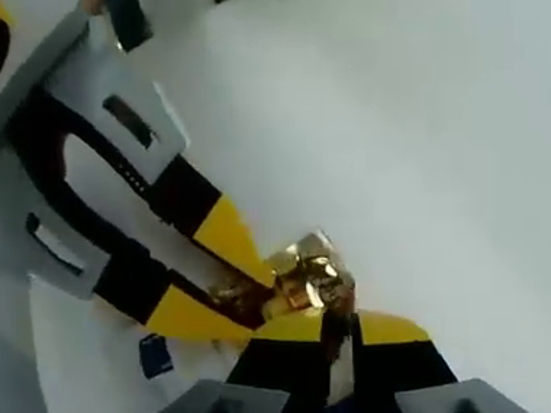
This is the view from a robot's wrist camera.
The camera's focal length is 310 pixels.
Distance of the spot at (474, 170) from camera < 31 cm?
yes
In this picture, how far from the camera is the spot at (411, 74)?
18.9 cm
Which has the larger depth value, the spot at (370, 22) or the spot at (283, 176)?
the spot at (370, 22)
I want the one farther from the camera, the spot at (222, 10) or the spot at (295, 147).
the spot at (222, 10)
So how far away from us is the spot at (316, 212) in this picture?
15.7 cm
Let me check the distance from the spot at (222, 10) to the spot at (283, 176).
29.0 cm
